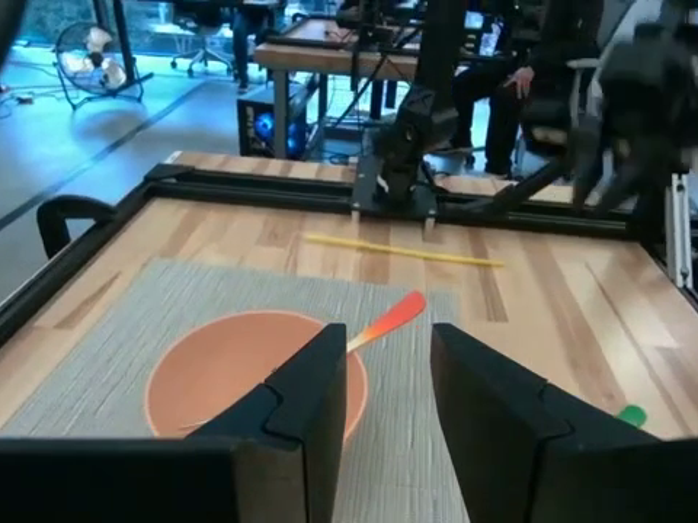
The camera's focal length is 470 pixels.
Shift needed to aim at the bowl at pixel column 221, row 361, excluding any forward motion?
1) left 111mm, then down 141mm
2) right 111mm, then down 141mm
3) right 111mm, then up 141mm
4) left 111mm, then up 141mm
1
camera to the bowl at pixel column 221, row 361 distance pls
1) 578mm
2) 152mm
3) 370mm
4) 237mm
3
